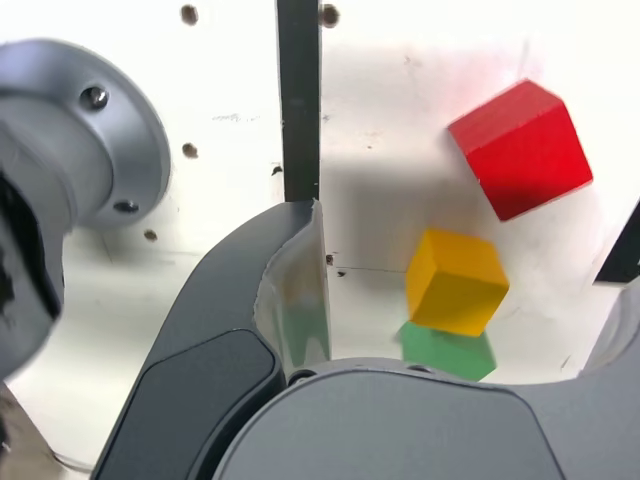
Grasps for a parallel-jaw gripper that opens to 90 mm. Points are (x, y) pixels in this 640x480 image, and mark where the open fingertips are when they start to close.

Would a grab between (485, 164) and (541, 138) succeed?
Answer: No

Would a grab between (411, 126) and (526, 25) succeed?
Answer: No

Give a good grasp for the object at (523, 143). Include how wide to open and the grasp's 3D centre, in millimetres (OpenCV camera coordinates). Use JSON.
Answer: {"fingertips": [[447, 175], [578, 103]], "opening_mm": 63, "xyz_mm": [91, -47, 184]}

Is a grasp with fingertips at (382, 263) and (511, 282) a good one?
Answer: Yes

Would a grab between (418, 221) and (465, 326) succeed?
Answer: No

